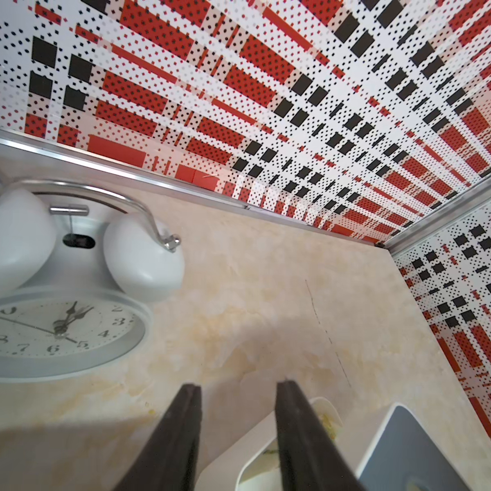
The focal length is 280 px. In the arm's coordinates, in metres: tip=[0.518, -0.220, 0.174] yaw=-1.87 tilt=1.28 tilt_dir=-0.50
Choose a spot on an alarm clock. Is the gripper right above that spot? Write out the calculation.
Alarm clock: pixel (39, 332)
Going straight down, the gripper lands at: (110, 459)
Offset right in the image ~ -0.070 m
Offset up in the image ~ 0.046 m
Image right, in the arm's axes = (cos(yaw), sin(yaw)) = (cos(-1.87), sin(-1.87)) = (-0.295, -0.956)
Image up, in the arm's axes = (-sin(yaw), cos(yaw)) = (0.956, -0.295)
Move = offset right * image right + offset up * image up = -0.070 * (-0.295, -0.956) + 0.046 * (0.956, -0.295) = (0.065, 0.053) m
Goal = tip + move = (0.518, -0.220) + (0.065, 0.053) = (0.583, -0.167) m
Distance to move = sqrt(0.065**2 + 0.053**2) = 0.084 m
Lined up (within 0.02 m)? 0.084 >= 0.02, so no
